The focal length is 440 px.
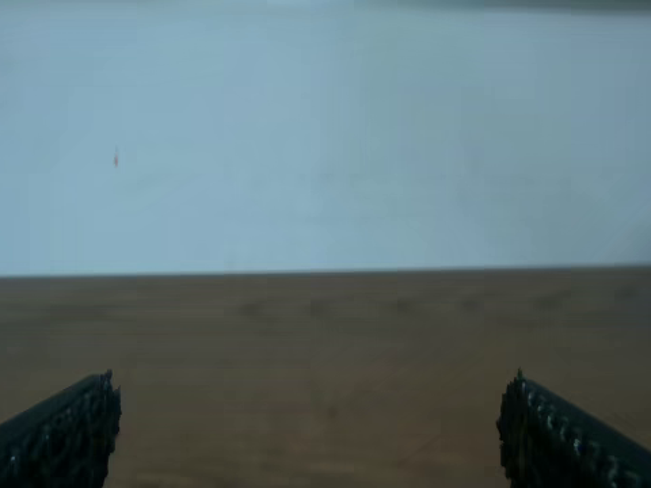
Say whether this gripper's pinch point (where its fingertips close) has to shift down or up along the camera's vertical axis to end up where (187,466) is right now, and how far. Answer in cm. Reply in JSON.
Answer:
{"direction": "down", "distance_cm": 14.1}

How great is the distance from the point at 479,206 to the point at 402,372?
30.4cm

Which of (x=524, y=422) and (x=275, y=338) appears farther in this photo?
(x=275, y=338)

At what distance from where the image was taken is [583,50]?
0.580 m

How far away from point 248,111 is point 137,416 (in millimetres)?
373

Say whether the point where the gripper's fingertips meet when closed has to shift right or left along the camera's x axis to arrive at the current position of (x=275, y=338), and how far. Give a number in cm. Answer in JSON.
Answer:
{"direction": "left", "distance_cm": 5.3}

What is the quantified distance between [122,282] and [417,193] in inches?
16.92

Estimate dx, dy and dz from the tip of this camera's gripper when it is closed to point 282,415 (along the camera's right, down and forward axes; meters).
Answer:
(-0.035, 0.121, 0.300)

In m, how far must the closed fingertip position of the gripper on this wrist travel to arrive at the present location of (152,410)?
0.356

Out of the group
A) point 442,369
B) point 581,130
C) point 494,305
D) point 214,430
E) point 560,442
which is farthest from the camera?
point 581,130

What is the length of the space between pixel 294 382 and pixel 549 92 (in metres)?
0.502

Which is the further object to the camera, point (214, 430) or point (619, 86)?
point (619, 86)

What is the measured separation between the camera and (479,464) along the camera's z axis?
35.5 centimetres

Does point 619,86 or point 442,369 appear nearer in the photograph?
point 442,369

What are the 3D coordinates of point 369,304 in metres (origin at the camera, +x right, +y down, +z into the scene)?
(0.057, 0.078, 0.576)

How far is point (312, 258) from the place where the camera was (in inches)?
25.54

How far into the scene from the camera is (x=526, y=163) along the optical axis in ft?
2.068

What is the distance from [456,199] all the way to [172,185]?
396mm

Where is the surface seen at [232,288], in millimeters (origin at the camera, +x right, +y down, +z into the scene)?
(-128, 60, 602)

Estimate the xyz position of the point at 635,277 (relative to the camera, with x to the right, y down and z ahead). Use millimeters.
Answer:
(465, 50, 670)

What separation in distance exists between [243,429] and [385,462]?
0.404ft

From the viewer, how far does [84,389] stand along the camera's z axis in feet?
0.268

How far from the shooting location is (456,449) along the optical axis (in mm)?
366

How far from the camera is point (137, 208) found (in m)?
0.593

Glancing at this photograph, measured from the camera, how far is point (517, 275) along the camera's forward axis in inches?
26.01

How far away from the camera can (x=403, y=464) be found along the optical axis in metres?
0.352

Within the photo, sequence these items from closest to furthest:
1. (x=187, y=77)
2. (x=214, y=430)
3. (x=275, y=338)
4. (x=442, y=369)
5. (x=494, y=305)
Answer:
(x=214, y=430) < (x=442, y=369) < (x=275, y=338) < (x=187, y=77) < (x=494, y=305)
